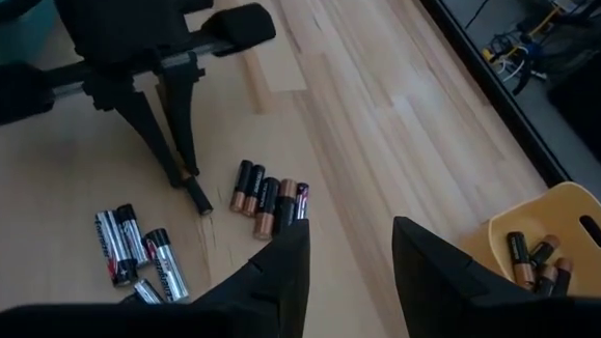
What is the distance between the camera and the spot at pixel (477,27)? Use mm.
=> 2328
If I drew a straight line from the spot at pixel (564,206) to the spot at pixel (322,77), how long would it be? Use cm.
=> 27.1
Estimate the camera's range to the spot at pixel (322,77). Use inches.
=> 14.4
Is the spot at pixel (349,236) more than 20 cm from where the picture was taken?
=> yes
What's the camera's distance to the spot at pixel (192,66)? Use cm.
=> 22.5
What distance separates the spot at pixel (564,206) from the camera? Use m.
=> 0.311
